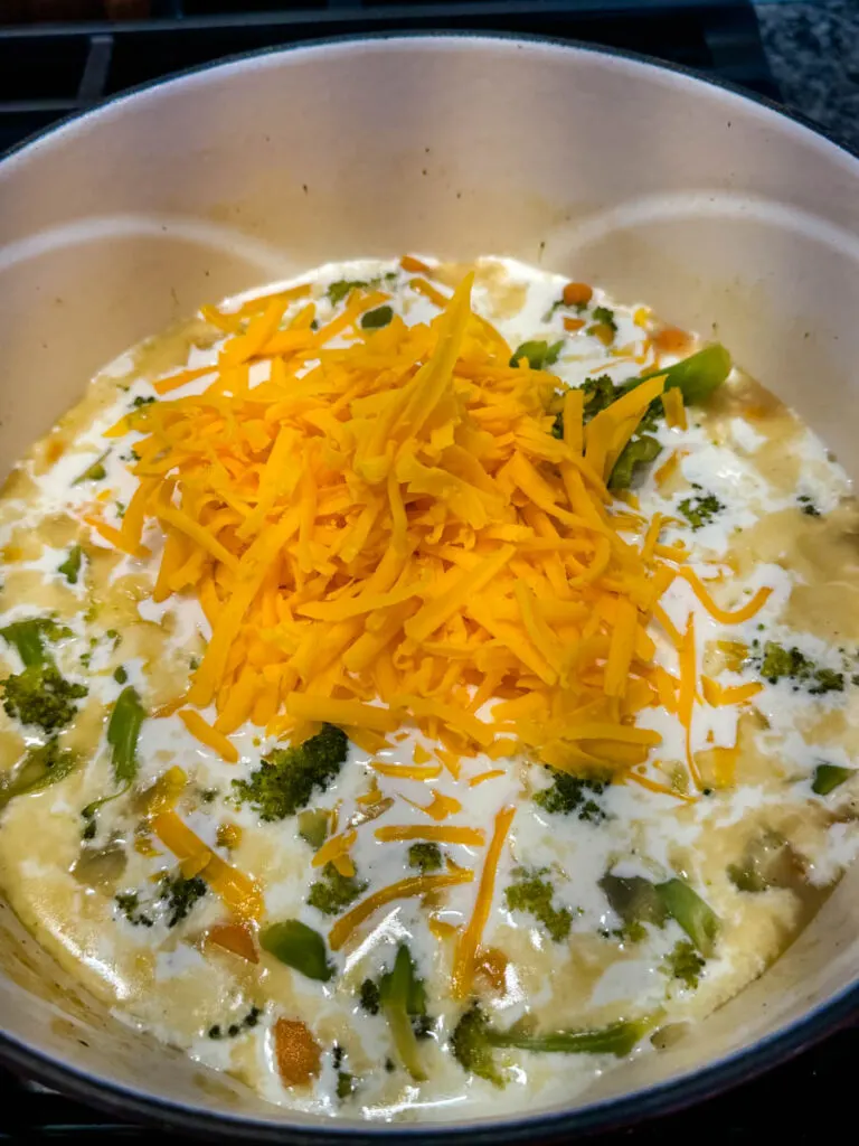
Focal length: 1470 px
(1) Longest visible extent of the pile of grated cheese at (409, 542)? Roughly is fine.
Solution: about 156 millimetres
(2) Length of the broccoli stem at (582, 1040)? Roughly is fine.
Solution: about 35 millimetres
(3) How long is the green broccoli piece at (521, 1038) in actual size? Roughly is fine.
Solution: about 42 millimetres
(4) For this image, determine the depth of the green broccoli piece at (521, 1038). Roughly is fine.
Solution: about 308 millimetres
